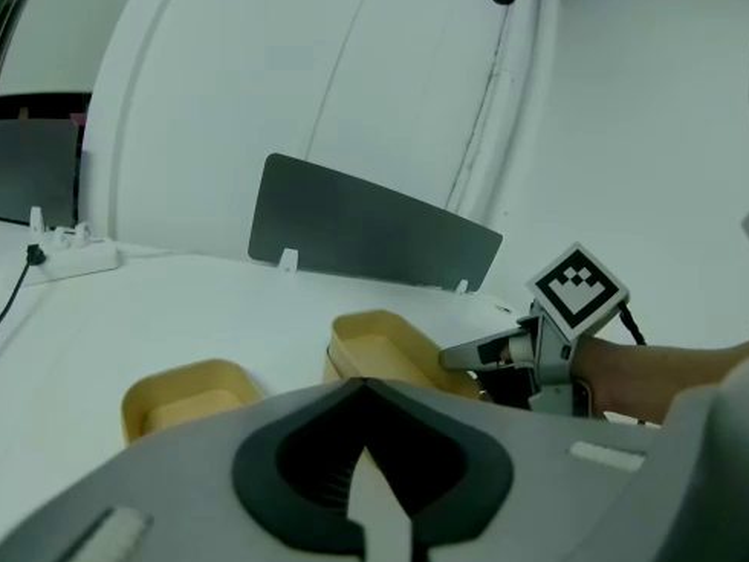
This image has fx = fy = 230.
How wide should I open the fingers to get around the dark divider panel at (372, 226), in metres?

Around 0.238 metres across.

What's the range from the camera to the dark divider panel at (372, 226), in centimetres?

Close to 56.3 centimetres.

